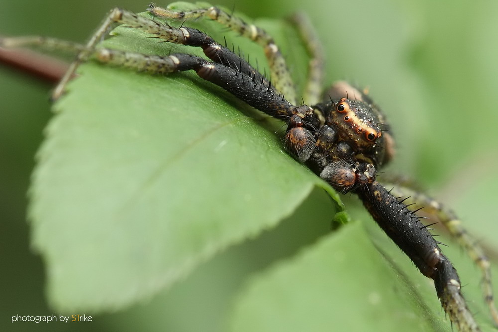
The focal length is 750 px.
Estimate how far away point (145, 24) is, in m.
0.033
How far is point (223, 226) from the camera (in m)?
0.027
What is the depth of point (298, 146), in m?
0.035
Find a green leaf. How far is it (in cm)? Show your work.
Pixel: (155, 178)
Edge pixels: (38, 248), (304, 66)
Span in pixels = sqrt((304 - 38)^2 + (248 - 66)^2) = 322 px
Physical span: about 1.1 cm
Depth = focal length * physical span / span in pixels = 750 * 1.1 / 322 = 2.6 cm
